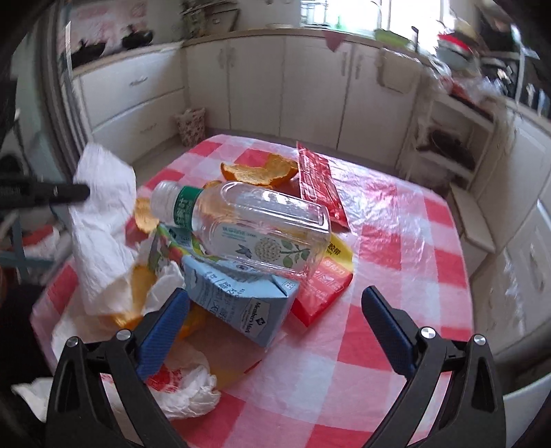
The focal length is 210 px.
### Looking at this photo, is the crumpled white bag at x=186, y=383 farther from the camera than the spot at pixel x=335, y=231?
no

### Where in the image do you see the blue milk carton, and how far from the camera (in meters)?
x=241, y=300, 0.122 m

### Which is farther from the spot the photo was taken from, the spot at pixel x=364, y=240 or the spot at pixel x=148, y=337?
the spot at pixel x=364, y=240

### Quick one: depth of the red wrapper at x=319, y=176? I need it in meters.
about 0.286 m

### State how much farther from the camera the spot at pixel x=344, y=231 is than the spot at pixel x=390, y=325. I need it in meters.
about 0.157 m

